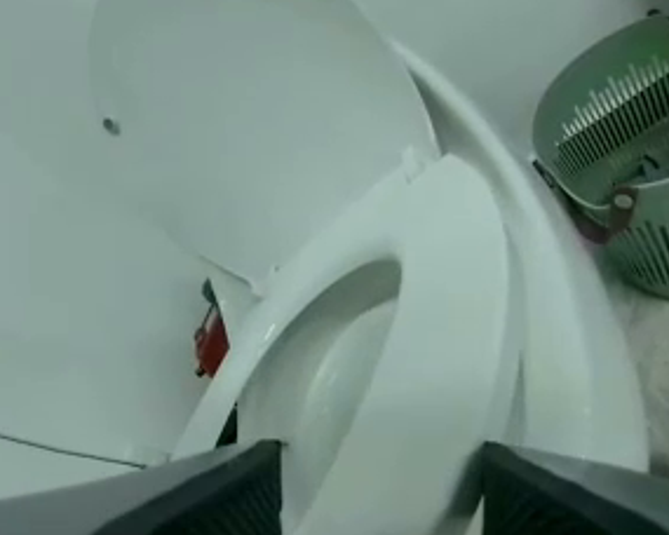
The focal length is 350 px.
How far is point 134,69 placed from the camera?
0.369m

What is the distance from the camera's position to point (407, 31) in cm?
57.4

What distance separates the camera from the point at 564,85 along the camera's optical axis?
44.5 cm

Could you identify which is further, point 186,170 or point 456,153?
point 186,170

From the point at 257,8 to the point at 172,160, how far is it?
21.8 centimetres

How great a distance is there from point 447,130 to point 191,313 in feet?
2.889

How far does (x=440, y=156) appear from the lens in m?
0.305

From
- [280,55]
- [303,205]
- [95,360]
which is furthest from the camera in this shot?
[95,360]

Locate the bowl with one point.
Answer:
[590,364]

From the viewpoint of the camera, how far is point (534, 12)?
50.1 cm

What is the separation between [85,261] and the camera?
32.27 inches

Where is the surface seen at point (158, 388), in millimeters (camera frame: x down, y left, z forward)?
(289, 430, 798)

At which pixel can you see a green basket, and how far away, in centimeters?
(663, 156), 44.6 centimeters

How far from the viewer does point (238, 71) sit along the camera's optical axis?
34.4 cm

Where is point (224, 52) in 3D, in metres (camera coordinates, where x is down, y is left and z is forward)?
(-0.224, 0.119, 0.336)

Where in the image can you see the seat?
(416, 364)

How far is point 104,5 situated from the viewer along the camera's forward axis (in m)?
0.325

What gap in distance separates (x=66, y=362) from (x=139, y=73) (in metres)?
0.640

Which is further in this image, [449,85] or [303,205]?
[303,205]

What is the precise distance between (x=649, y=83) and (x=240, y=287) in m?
0.724
